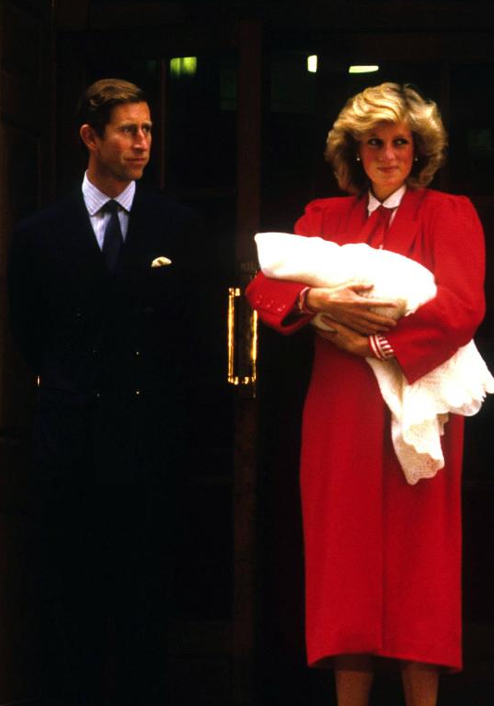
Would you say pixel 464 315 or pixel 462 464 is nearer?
pixel 464 315

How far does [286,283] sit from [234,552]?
10.5 ft

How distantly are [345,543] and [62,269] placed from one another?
138 centimetres

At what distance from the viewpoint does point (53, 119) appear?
15.5m

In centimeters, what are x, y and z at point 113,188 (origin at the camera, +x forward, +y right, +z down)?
(1293, -42, -51)

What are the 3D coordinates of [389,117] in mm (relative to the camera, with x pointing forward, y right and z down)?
(12217, 421, -695)

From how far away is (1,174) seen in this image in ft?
46.4

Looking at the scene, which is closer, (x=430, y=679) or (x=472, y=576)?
(x=430, y=679)

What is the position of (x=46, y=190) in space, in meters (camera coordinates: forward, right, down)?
(15.17, -0.73, -0.59)

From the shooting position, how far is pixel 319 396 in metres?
12.4

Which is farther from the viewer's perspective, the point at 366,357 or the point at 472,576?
the point at 472,576

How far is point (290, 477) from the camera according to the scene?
53.4ft

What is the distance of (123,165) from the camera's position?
41.8 ft

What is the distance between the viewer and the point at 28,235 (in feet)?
42.3

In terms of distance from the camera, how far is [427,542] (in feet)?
39.6

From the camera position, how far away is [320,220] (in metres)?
12.7

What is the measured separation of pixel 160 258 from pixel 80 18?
339 centimetres

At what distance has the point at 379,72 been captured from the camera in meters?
16.2

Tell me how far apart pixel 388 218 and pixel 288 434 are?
3.87 metres

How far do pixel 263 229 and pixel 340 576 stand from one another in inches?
159

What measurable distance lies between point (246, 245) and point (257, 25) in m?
0.84
